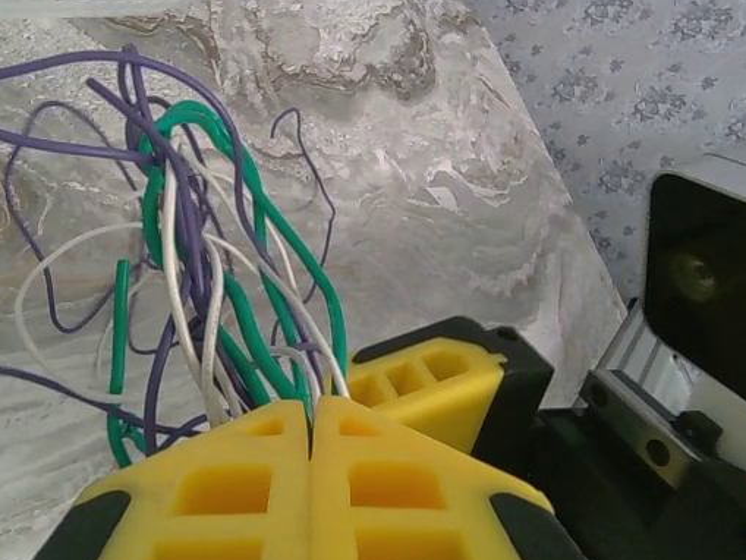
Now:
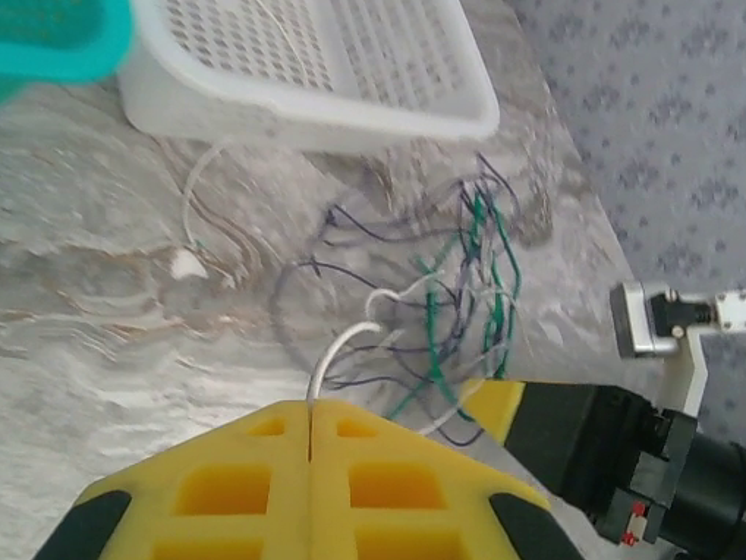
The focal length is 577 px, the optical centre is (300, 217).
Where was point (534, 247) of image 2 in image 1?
[415, 99]
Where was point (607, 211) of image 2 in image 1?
[496, 44]
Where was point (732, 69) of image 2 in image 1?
out of view
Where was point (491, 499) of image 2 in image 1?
on the gripper
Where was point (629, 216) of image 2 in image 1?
[520, 45]
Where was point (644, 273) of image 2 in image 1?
[539, 107]
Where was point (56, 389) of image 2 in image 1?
out of view
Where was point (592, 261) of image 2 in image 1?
[484, 104]
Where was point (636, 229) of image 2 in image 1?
[529, 59]
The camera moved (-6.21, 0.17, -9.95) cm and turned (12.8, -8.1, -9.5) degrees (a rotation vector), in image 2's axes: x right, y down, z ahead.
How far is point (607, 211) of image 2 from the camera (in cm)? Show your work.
Same point in image 1: (496, 44)
Lens distortion: small
With the camera's turn undone = (496, 44) rotated by (-12.8, 8.1, 9.5) degrees = (600, 213)
Parallax in x = 600 − 607 = -7 px, too small to triangulate
Depth by eye ≈ 76.6 cm
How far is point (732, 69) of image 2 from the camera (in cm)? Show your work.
Same point in image 1: out of view, so can't triangulate
Depth by eye ≈ 65.9 cm
